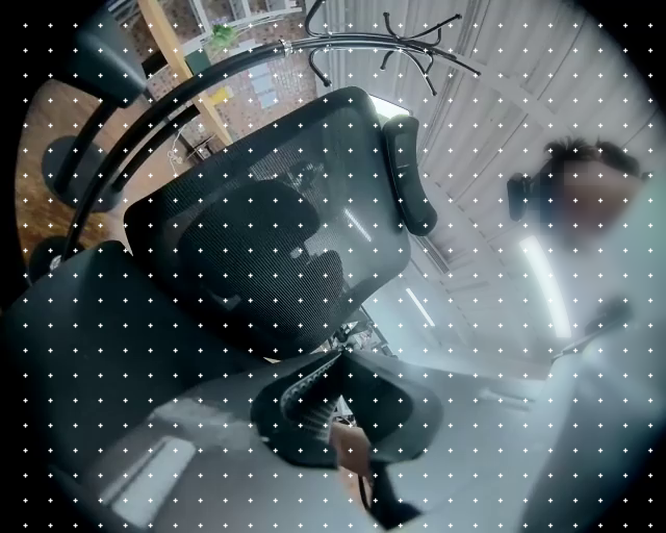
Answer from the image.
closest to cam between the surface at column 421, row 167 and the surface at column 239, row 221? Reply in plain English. That's the surface at column 239, row 221.
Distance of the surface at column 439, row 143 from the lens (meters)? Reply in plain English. 1.43 metres or so.
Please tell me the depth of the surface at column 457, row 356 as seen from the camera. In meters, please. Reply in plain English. That's 2.92 metres.
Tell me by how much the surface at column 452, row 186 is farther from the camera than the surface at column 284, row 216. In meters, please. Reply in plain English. 1.46 metres, approximately.
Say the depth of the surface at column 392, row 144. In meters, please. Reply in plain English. Roughly 0.30 metres.
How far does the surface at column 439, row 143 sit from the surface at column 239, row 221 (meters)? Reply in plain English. Around 2.41 metres.
